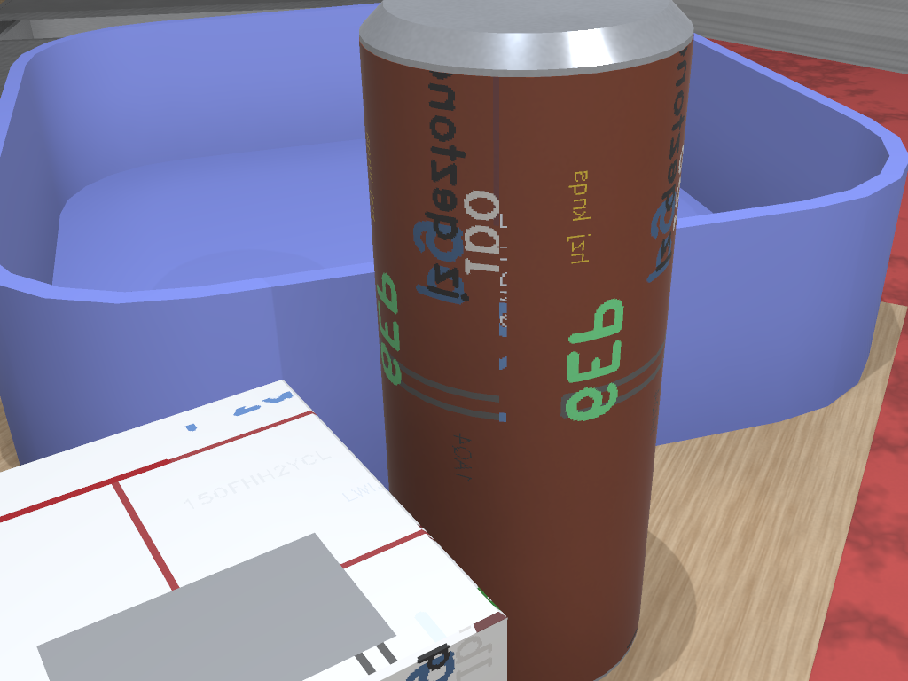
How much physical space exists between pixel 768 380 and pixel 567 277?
0.478ft

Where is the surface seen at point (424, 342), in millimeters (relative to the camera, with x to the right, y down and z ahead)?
(-5, 0, 171)

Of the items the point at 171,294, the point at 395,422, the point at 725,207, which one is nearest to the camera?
the point at 395,422

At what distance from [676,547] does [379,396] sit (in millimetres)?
81

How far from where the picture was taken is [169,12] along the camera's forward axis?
1623 mm

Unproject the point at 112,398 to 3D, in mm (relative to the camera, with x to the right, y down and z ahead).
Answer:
(-79, 13, 238)

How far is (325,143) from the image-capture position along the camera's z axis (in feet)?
1.637

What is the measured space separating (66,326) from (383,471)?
0.276 feet

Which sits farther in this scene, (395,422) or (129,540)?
(395,422)

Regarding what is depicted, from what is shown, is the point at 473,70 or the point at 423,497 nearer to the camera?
the point at 473,70

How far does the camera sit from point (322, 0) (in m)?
1.636

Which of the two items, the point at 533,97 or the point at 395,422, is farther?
the point at 395,422

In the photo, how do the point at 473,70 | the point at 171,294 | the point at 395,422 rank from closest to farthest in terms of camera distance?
the point at 473,70, the point at 395,422, the point at 171,294

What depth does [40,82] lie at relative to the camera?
1.365 ft

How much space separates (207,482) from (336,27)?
0.360 meters

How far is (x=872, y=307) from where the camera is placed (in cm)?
29.7

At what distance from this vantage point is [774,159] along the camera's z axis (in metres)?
0.367

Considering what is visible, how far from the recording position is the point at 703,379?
27.8cm

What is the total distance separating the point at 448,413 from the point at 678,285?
107 mm

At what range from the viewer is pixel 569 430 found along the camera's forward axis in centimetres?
17.4

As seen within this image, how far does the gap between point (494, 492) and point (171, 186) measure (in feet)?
1.043

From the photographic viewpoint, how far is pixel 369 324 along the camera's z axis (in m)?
0.241

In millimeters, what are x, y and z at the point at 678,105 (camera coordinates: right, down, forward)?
(34, -36, 158)
